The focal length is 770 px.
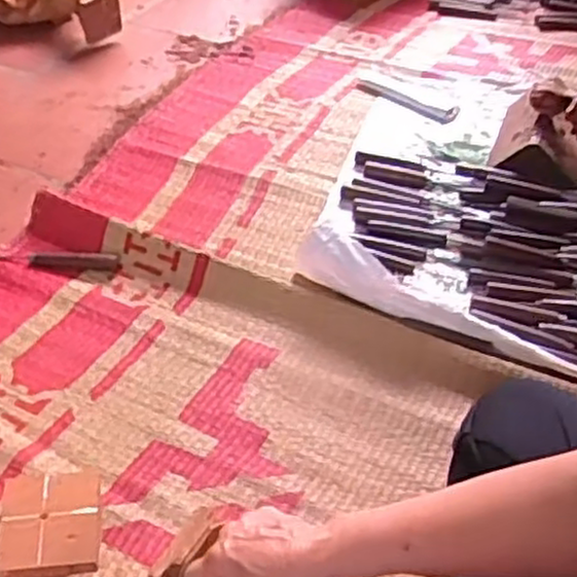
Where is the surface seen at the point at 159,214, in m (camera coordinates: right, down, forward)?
(-0.184, -0.106, 1.100)

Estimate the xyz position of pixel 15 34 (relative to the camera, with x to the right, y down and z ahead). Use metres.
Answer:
(-0.557, -0.519, 1.560)

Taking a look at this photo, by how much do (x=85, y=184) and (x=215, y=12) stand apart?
616mm

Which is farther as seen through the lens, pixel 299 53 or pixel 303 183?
pixel 299 53

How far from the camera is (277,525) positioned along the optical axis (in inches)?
22.63

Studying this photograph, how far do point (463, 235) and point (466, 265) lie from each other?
0.193 ft

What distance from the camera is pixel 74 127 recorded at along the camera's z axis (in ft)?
4.091

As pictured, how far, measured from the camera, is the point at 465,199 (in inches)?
41.62

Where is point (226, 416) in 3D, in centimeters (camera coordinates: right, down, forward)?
(-6.6, 13.6, 82.6)

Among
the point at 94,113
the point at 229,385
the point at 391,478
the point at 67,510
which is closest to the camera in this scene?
the point at 67,510

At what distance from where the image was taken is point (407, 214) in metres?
1.042

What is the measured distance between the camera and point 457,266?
3.160ft

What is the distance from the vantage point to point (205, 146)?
1.209m

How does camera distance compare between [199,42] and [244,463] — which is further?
[199,42]

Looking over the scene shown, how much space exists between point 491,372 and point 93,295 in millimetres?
487

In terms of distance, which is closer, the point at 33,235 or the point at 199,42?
the point at 33,235

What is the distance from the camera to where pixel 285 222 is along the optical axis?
1.059 m

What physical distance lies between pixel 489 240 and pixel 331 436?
347mm

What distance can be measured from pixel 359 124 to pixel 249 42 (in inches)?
13.73

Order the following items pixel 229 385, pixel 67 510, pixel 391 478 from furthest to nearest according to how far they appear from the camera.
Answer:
pixel 229 385
pixel 391 478
pixel 67 510

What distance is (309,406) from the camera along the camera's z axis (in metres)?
0.827

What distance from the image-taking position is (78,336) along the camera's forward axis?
0.915m

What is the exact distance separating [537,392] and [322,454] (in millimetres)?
227
